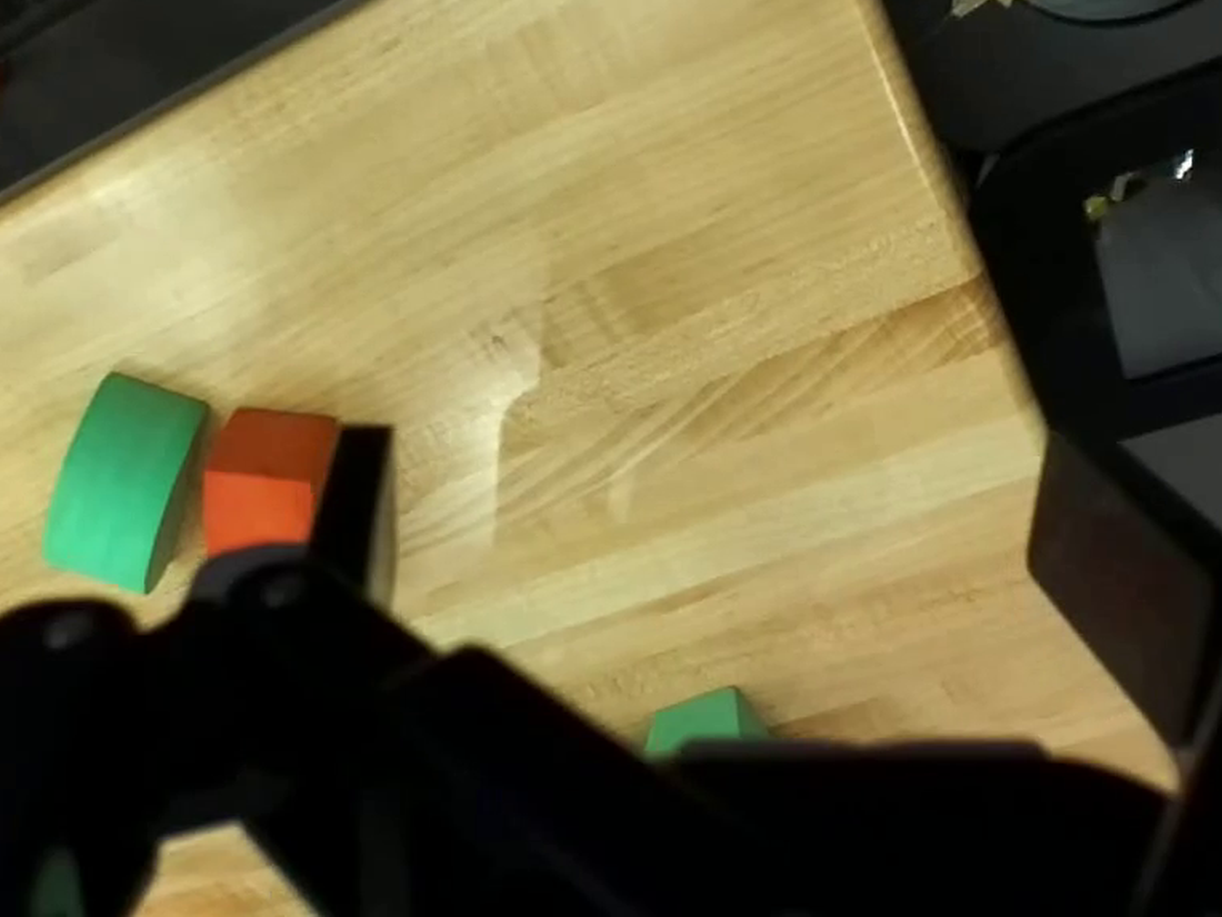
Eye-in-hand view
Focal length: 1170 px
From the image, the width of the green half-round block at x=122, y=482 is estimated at 1.6 in.
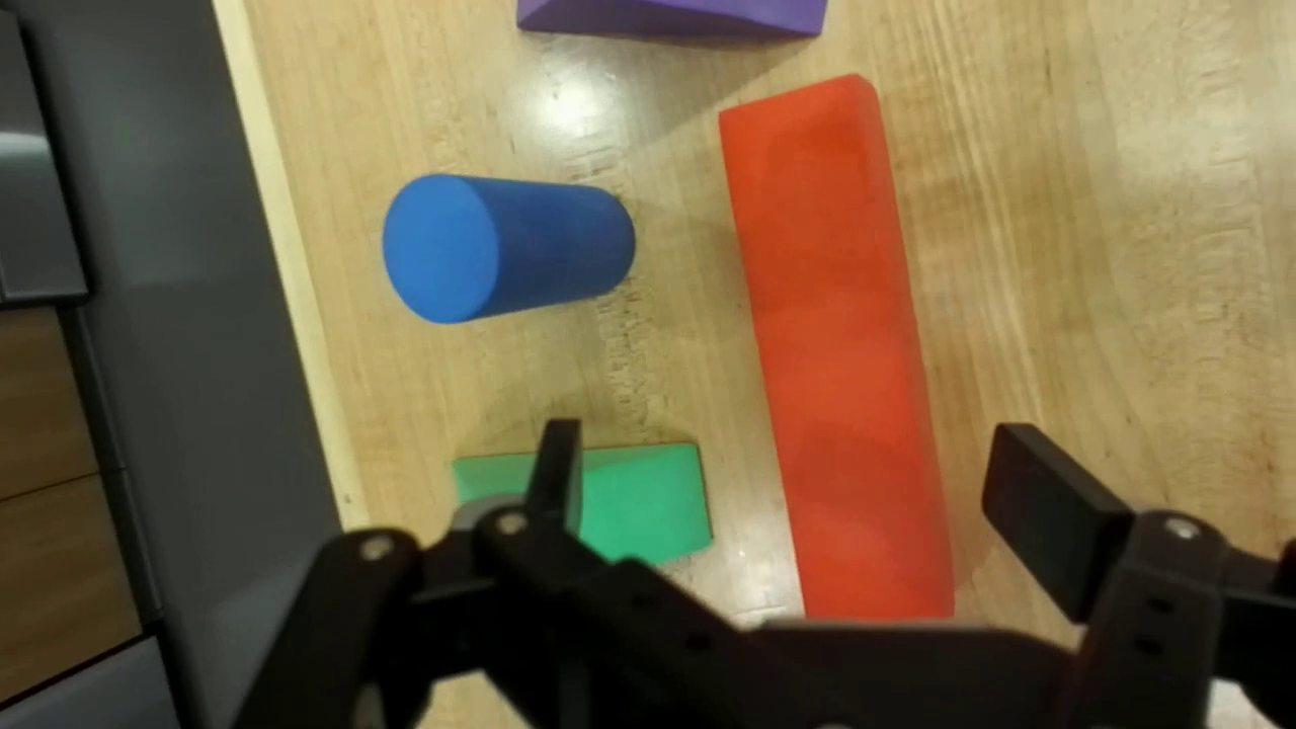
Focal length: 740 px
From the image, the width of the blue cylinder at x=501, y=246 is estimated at 1.4 in.
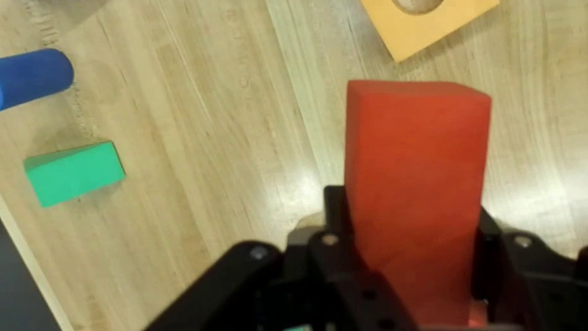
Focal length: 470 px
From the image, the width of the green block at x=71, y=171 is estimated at 1.6 in.
